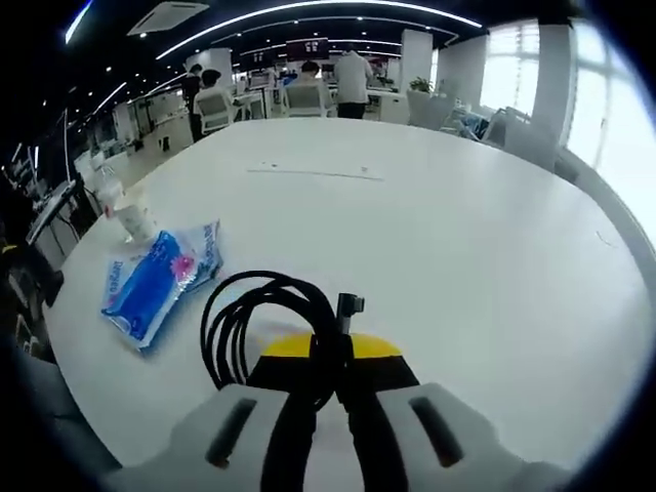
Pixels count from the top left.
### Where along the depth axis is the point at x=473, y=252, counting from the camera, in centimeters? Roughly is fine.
26

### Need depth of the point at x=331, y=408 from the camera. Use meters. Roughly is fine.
0.13

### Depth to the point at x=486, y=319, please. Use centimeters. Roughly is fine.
18

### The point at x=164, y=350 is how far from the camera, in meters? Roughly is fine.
0.15

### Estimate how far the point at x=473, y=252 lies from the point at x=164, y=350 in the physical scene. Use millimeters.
398

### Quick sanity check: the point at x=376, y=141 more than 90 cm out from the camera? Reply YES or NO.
NO

